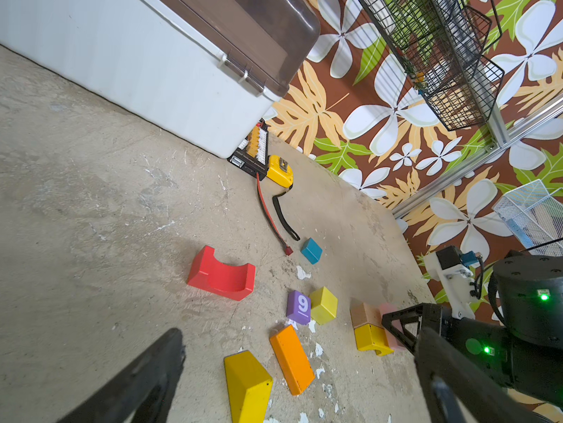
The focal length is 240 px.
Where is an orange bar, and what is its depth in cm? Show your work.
Pixel: (292, 360)
Endpoints: (280, 366), (306, 355)
Size in the image = √((306 − 280)² + (366 − 355)²) = 28 px
Physical size ≈ 3.1 cm
Distance from the camera = focal length × physical size ÷ size in the image = 240 × 3.1 ÷ 28 = 26.6 cm
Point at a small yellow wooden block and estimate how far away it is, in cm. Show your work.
Pixel: (248, 378)
Endpoints: (228, 390), (272, 384)
Size in the image = √((272 − 228)² + (390 − 384)²) = 44 px
Physical size ≈ 3.9 cm
Distance from the camera = focal length × physical size ÷ size in the image = 240 × 3.9 ÷ 44 = 21.3 cm
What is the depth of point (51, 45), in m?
0.234
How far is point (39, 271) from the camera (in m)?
0.170
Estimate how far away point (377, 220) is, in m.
0.732
